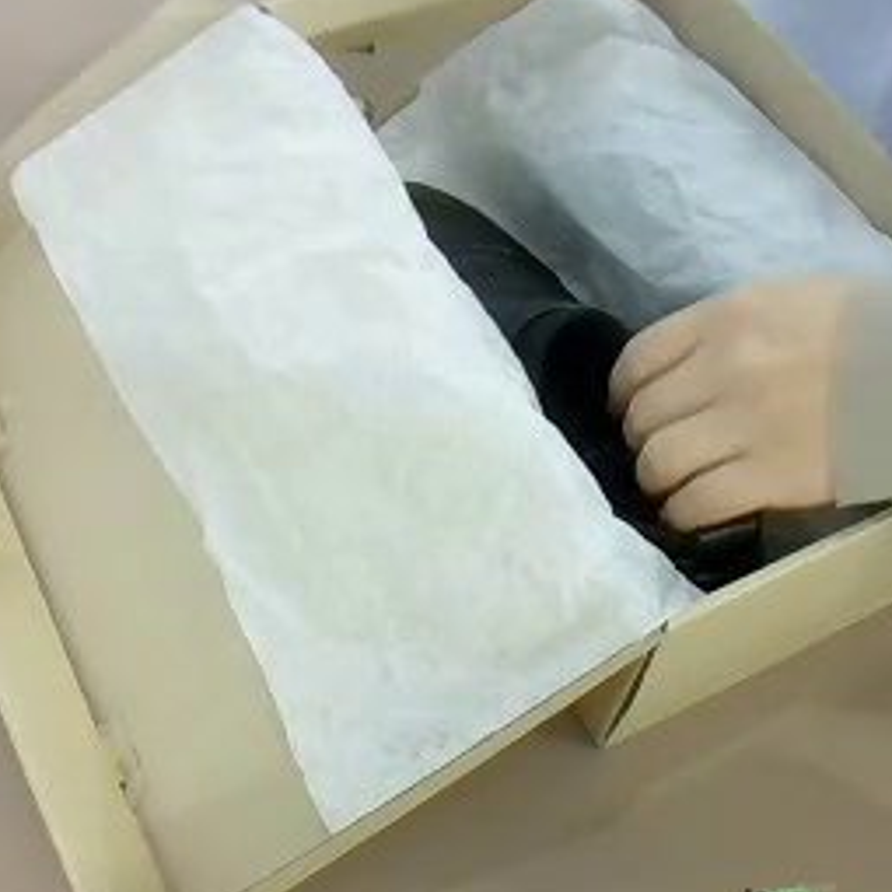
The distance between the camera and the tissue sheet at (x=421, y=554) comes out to 43 cm.
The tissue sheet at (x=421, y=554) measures 13 cm across.
